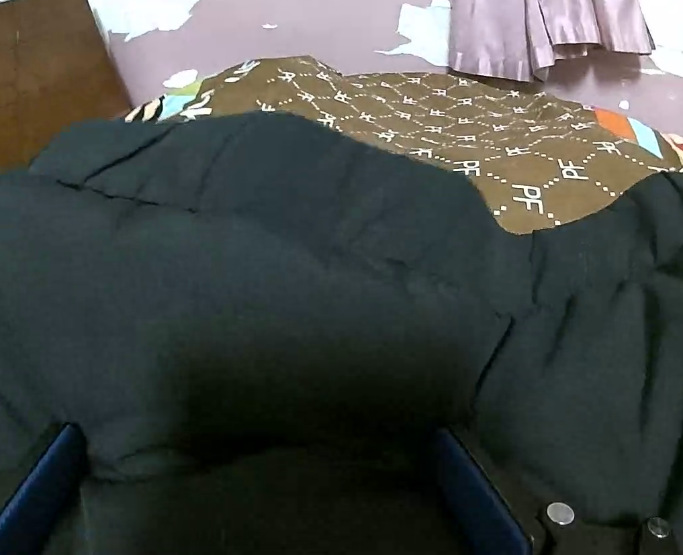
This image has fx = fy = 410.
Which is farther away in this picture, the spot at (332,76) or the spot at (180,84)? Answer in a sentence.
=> From the camera's viewpoint, the farther of the spot at (332,76) and the spot at (180,84) is the spot at (180,84).
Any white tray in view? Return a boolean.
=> false
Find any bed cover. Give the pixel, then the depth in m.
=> (534,158), 0.37 m
